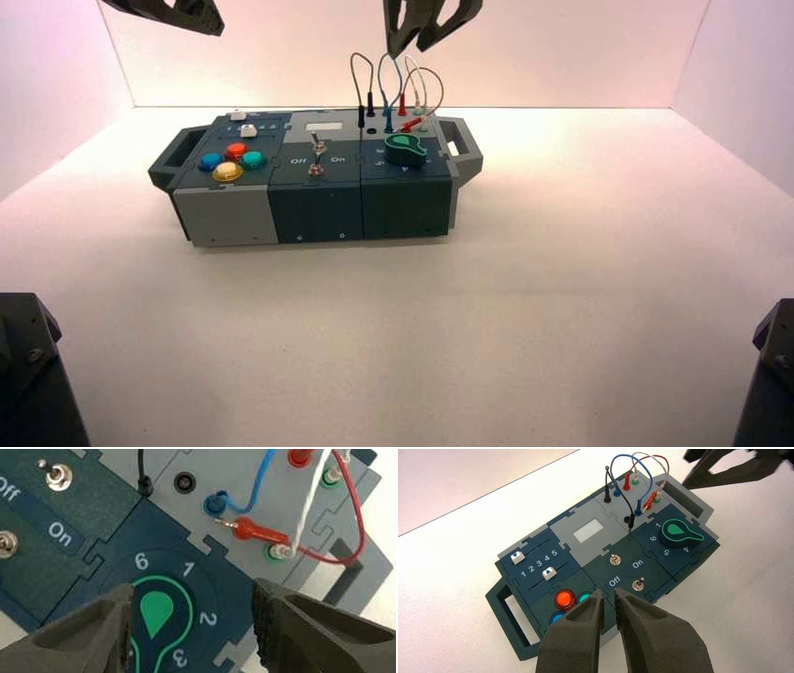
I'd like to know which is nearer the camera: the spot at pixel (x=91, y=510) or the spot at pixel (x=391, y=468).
The closer one is the spot at pixel (x=91, y=510).

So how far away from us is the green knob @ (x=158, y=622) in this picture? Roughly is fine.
It's 24 cm away.

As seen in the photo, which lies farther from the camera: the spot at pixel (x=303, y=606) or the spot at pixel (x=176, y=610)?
The spot at pixel (x=176, y=610), by depth.

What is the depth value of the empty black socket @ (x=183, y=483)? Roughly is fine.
It's about 27 cm away.

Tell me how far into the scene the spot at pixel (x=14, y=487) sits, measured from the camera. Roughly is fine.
27 cm from the camera.

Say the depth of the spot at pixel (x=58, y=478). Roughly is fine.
It's about 26 cm away.

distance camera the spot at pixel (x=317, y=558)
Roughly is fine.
The camera is 24 cm from the spot at pixel (x=317, y=558).

